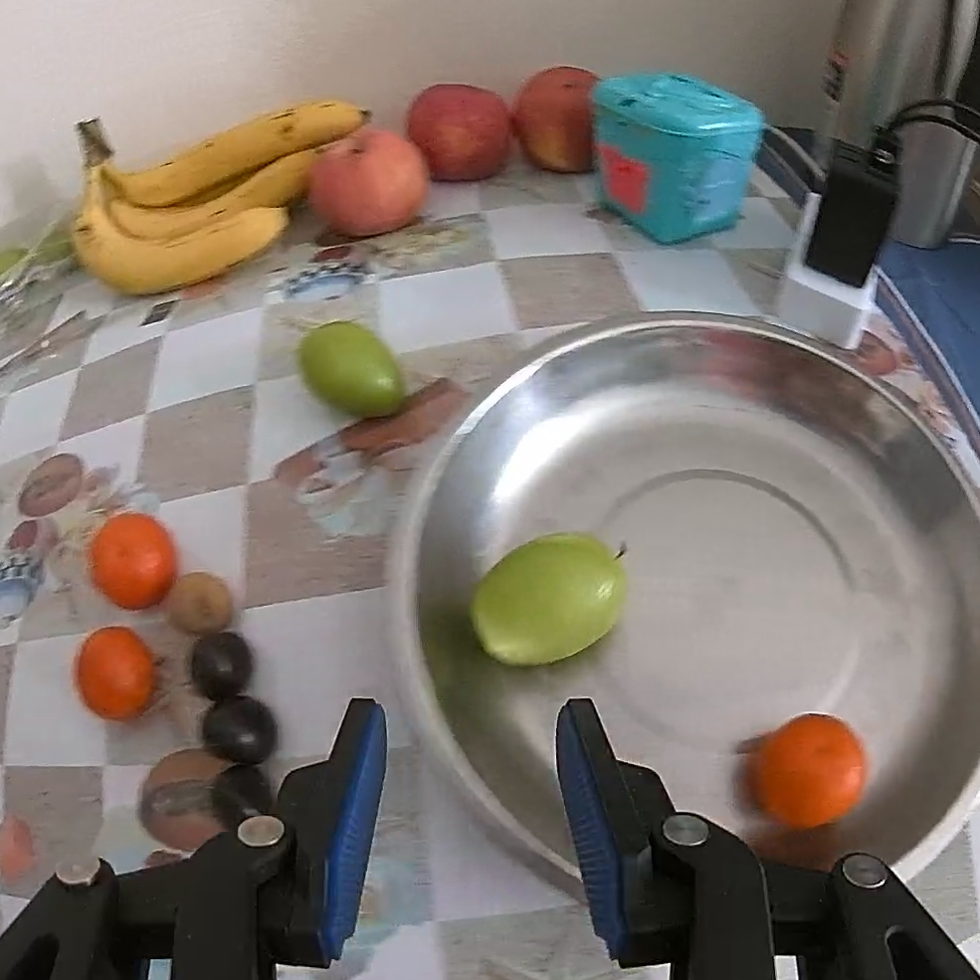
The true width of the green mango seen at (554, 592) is 2.1 in.
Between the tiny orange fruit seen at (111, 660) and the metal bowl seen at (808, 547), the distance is 10.9 in.
